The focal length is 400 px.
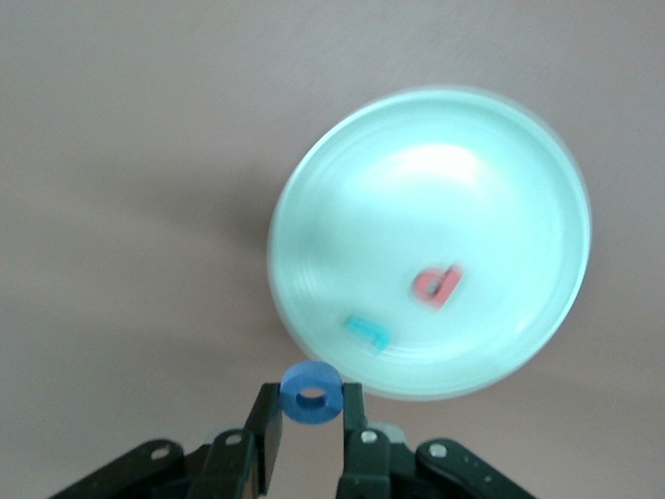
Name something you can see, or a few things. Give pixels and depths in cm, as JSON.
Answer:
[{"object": "green plate", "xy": [416, 177], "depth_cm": 25.4}, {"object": "pinkish-red looped letter", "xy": [437, 286], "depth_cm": 27.3}]

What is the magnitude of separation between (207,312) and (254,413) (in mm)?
167

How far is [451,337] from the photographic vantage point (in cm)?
28.3

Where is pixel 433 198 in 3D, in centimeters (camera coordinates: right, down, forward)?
(6.3, -3.6, 25.8)

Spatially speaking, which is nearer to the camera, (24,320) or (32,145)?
(32,145)

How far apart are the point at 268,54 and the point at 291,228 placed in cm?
10.4

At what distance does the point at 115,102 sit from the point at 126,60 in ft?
0.084

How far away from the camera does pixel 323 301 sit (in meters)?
0.276

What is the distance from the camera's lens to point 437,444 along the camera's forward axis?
0.110 metres

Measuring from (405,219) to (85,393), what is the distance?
27.7 cm

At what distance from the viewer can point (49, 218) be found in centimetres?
27.0

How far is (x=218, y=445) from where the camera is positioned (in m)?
0.114

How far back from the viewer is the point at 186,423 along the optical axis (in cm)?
31.6

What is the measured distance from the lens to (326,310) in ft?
0.909

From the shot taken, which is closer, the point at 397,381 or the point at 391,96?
the point at 391,96

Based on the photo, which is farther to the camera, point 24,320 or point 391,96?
point 24,320

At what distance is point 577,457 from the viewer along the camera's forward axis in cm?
31.9

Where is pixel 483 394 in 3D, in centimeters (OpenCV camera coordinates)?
(11.2, 10.7, 30.4)
